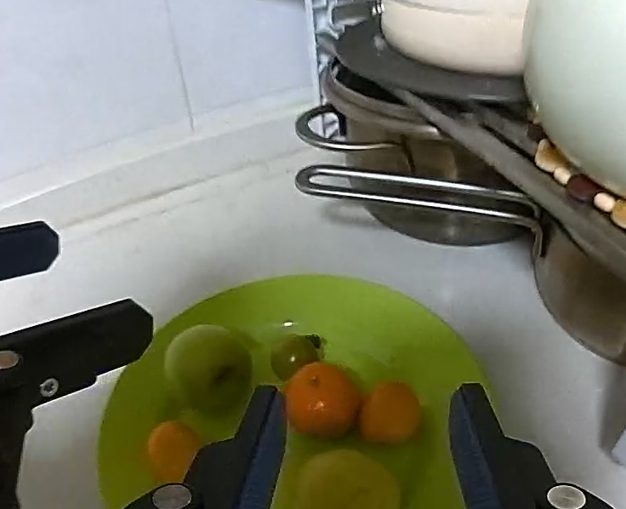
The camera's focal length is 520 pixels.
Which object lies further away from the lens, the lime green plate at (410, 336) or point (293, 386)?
The lime green plate at (410, 336)
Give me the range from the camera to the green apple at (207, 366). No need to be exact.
Approx. 27cm
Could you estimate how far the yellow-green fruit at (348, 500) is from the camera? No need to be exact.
Approx. 21cm
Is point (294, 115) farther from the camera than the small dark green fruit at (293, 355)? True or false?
True
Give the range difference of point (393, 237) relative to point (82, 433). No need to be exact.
Approx. 11cm
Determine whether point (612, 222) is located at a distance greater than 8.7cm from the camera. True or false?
True
